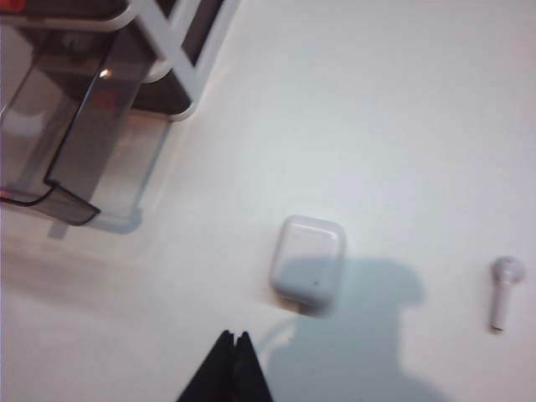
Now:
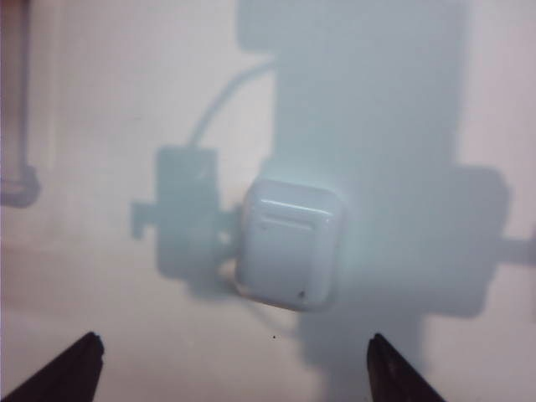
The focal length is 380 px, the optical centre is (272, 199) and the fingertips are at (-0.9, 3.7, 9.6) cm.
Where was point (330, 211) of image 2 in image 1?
[336, 234]
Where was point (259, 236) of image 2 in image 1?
[290, 243]
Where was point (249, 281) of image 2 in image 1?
[281, 273]
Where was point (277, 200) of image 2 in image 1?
[304, 224]
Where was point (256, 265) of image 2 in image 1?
[287, 262]
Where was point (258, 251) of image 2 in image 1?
[289, 252]
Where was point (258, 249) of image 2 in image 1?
[290, 250]
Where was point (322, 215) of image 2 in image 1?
[330, 234]
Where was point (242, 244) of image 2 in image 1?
[278, 251]
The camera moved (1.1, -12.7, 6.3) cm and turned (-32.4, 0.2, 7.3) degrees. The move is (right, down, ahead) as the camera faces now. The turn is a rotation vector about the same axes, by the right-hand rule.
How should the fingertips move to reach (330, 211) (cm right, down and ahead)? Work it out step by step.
Same point in image 1: (336, 234)
Lens distortion: small
Without the rotation = (336, 234) rotated by (32.4, -0.2, -7.3) degrees = (332, -5)
Disparity in y = -5 - 211 = -216 px
Pixels from centre = -5 - 199 = -204 px
Depth = (focal length * move down - pixels from centre * move ahead) / disparity = (380 * (-12.7) - (-204) * 6.3) / (-216) = (-4826 - (-1285.2)) / (-216) = -3540.8 / (-216) = 16.4 cm
Right of the camera = (x - centre x) * depth / focal length = (330 - 272) * 16.4 / 380 = 2.5 cm
Down from the camera = (y - centre y) * depth / focal length = (211 - 199) * 16.4 / 380 = 0.5 cm
Offset = (right, down, depth) - fingertips = (2.5, 0.5, 16.4) - (-0.9, 3.7, 9.6) = (3.4, -3.2, 6.8) cm
Is that point where the fingertips would close? no
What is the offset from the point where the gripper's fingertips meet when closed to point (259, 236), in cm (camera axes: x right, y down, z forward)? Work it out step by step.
Same point in image 1: (290, 243)
Lens distortion: small
Without the rotation = (290, 243) rotated by (32.4, -0.2, -7.3) degrees = (281, 13)
Disparity in y = 13 - 236 = -223 px
Pixels from centre = 13 - 199 = -186 px
Depth = (focal length * move down - pixels from centre * move ahead) / disparity = (380 * (-12.7) - (-186) * 6.3) / (-223) = (-4826 - (-1171.8)) / (-223) = -3654.2 / (-223) = 16.4 cm
Right of the camera = (x - centre x) * depth / focal length = (259 - 272) * 16.4 / 380 = -0.6 cm
Down from the camera = (y - centre y) * depth / focal length = (236 - 199) * 16.4 / 380 = 1.6 cm
Offset = (right, down, depth) - fingertips = (-0.6, 1.6, 16.4) - (-0.9, 3.7, 9.6) = (0.3, -2.1, 6.8) cm
Is that point where the fingertips would close? no
